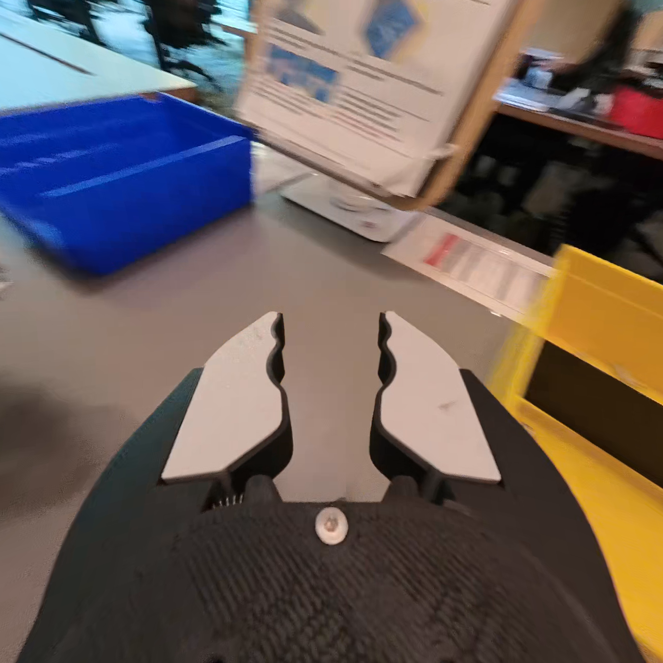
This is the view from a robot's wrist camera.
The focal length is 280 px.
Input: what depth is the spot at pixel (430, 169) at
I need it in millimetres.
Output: 321
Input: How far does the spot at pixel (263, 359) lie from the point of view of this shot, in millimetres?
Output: 95
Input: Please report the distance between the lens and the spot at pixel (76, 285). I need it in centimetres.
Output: 32
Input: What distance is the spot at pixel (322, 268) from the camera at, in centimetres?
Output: 39
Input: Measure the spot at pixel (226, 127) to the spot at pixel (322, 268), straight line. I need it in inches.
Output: 10
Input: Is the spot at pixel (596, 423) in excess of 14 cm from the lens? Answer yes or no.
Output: yes
